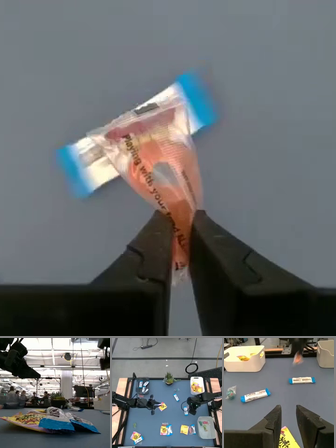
Point x=331, y=155 sits 176 mm from the camera.
From the viewpoint of this photo, point x=308, y=151 is 177 mm away.
The distance from the camera to point x=33, y=158 is 190 mm.
In the real scene, point x=117, y=183 and the blue-and-white bar located at x=99, y=171 are separated by 14 mm, point to point.
The depth at point x=65, y=135 is 186 mm.
Relative to the camera, the blue-and-white bar located at x=99, y=171 sits at a depth of 180 mm.
